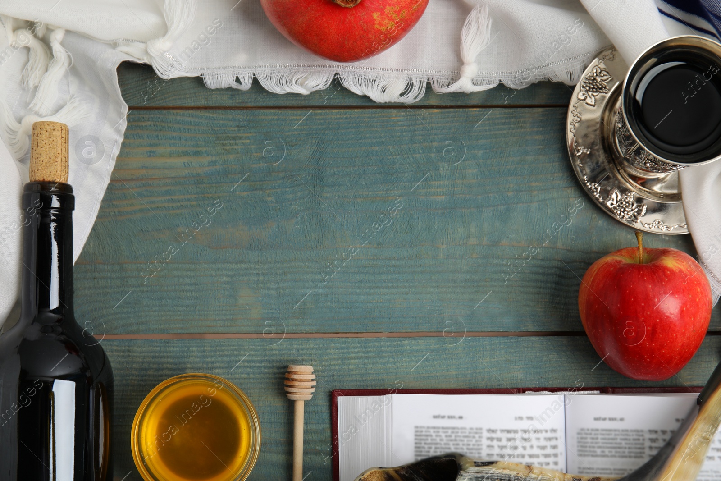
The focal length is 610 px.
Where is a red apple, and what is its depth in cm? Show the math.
Location: (646, 310)
Edge pixels: (622, 249), (670, 375)
Apparent size = sqrt((670 - 622)^2 + (375 - 249)^2) = 135 px
Physical size ≈ 7.4 cm
Distance from the camera = focal length * physical size / apparent size = 610 * 7.4 / 135 = 33.4 cm
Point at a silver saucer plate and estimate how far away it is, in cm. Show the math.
Location: (608, 154)
Edge pixels: (583, 72), (651, 231)
Apparent size = sqrt((651 - 583)^2 + (231 - 72)^2) = 173 px
Physical size ≈ 10.3 cm
Distance from the camera = focal length * physical size / apparent size = 610 * 10.3 / 173 = 36.3 cm
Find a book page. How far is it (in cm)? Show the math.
Location: (480, 427)
Edge pixels: (394, 424), (564, 430)
Apparent size = sqrt((564 - 394)^2 + (430 - 424)^2) = 170 px
Physical size ≈ 9.9 cm
Distance from the camera = focal length * physical size / apparent size = 610 * 9.9 / 170 = 35.5 cm
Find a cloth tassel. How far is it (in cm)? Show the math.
Location: (472, 50)
Edge pixels: (461, 91), (483, 5)
Apparent size = sqrt((483 - 461)^2 + (91 - 5)^2) = 89 px
Physical size ≈ 5.2 cm
Distance from the camera = focal length * physical size / apparent size = 610 * 5.2 / 89 = 35.6 cm
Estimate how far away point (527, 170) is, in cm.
36.8
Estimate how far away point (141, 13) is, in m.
0.352
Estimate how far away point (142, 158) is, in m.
0.366
